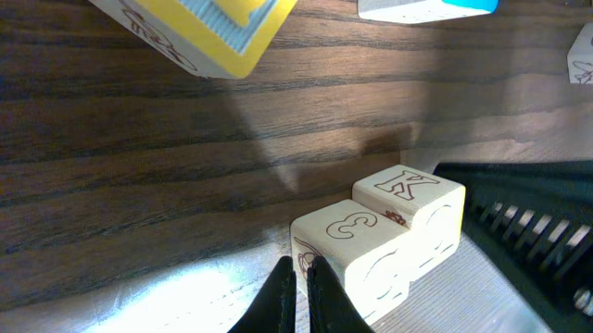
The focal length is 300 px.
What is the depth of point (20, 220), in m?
0.065
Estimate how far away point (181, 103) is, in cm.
7.7
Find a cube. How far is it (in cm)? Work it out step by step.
Position in the image: (417, 198)
Edges: (390, 168), (451, 253)
Span in pixels = √((451 - 390)² + (253 - 168)²) = 105 px
True span ≈ 4.0 cm
Distance = focal length × true span / span in pixels = 300 × 4.0 / 105 = 11.4 cm
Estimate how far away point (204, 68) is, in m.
0.062
